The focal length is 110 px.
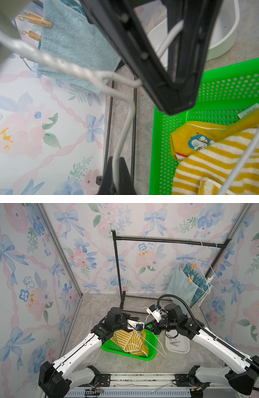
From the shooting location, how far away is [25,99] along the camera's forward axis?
0.440 m

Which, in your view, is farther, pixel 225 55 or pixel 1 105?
pixel 1 105

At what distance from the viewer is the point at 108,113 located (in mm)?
633

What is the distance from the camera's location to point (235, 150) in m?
0.172

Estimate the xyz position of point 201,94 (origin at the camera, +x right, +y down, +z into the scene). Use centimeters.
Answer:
(16.2, -0.5, 26.4)

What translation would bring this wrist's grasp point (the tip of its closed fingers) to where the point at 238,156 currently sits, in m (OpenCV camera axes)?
(0.165, 0.027, 0.077)

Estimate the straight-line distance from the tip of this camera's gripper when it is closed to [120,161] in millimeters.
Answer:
11

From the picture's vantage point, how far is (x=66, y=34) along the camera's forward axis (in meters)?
0.349

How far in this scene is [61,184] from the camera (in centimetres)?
43.4

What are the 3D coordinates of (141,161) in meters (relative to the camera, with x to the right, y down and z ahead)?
(0.040, 0.213, 0.389)

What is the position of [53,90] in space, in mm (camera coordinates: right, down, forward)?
(-395, -36, 527)

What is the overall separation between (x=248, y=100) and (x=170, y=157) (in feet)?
0.614

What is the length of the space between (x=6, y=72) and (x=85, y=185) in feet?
1.950

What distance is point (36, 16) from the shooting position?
0.298 meters

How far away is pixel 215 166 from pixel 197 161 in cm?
2.5

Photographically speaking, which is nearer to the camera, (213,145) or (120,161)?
(120,161)

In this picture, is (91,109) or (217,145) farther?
(91,109)

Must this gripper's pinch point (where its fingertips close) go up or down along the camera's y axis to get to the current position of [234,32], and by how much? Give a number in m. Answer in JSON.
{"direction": "up", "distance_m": 0.172}

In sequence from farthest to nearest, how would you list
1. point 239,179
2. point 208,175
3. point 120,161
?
point 208,175 > point 239,179 > point 120,161

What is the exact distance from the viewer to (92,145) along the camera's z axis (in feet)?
1.892

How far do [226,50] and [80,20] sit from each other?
404mm

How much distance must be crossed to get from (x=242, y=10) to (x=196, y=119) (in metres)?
0.265

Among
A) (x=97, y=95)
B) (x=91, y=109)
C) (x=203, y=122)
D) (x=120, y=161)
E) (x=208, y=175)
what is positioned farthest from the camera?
(x=97, y=95)

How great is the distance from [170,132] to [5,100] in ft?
2.023

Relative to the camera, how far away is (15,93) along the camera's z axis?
423 millimetres

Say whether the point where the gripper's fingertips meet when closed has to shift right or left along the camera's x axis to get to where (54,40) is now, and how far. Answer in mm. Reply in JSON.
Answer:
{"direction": "left", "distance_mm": 249}

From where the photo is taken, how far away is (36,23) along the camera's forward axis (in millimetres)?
297
